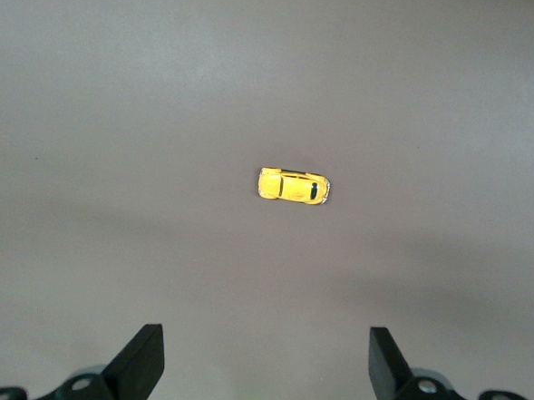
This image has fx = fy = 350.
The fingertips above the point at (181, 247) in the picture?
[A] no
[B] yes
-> A
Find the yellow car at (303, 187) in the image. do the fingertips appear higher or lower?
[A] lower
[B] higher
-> A
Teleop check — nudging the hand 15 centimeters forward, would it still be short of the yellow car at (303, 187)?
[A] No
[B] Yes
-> B
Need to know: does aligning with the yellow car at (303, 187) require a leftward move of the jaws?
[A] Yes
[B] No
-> B
